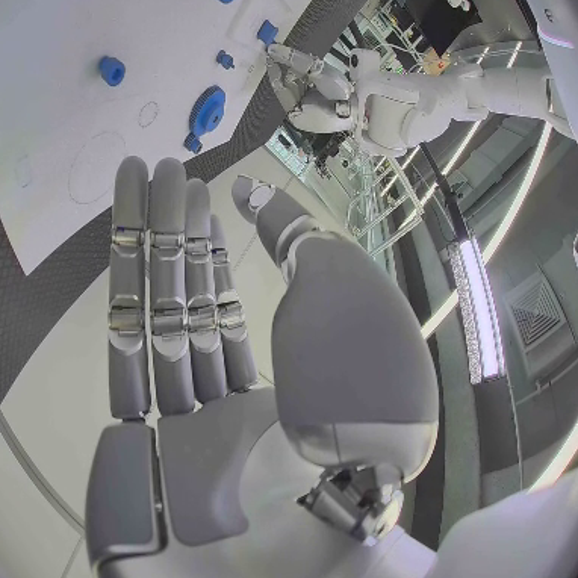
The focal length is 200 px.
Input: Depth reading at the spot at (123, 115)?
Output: Roughly 109 mm.
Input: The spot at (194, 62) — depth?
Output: Roughly 140 mm.
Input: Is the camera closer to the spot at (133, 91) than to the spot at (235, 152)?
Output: Yep.
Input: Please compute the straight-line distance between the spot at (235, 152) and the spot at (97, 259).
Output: Roughly 416 mm.
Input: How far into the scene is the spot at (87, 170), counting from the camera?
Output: Roughly 106 mm.
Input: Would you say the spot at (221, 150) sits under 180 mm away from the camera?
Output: Nope.
